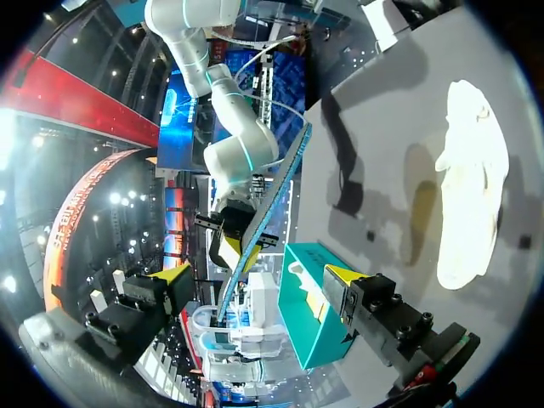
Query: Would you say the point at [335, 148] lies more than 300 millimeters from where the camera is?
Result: Yes.
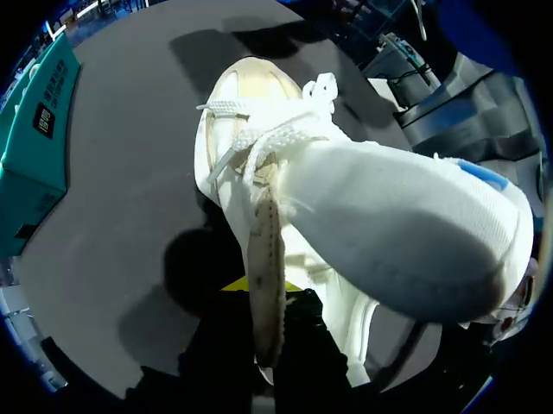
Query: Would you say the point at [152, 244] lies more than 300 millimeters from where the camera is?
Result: No.
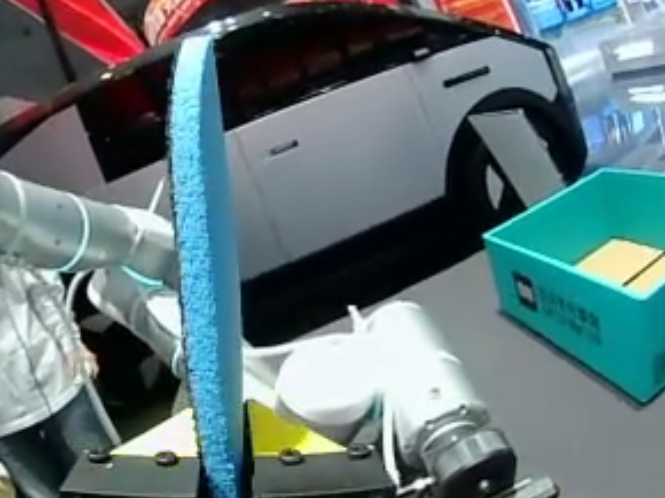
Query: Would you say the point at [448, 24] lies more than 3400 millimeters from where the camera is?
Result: No.
